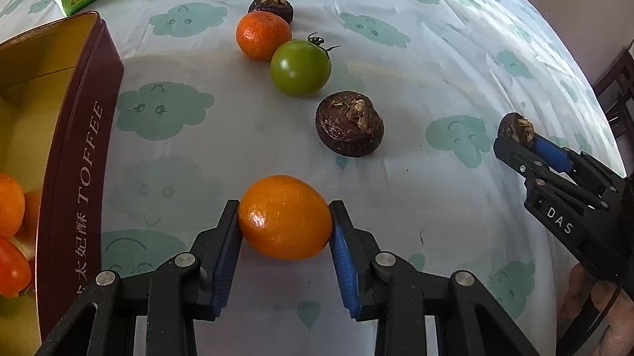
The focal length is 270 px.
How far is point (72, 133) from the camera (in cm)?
10.2
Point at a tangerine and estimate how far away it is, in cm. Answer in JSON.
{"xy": [263, 35], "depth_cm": 16.5}
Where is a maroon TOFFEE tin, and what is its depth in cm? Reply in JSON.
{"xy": [79, 147], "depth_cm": 10.7}
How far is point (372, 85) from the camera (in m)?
0.19
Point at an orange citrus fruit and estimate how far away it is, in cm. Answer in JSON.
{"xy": [285, 217], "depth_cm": 9.9}
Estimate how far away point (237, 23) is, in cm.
20.6
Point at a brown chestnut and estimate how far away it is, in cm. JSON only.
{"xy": [349, 124], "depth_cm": 14.1}
